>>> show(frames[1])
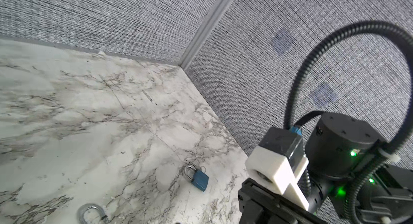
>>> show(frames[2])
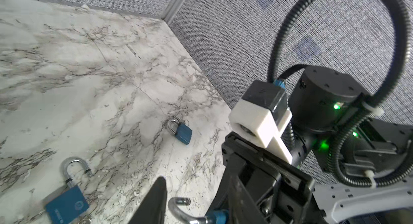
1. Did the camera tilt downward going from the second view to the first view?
No
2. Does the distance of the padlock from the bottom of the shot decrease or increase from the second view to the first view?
Decrease
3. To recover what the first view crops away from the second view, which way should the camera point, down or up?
Down
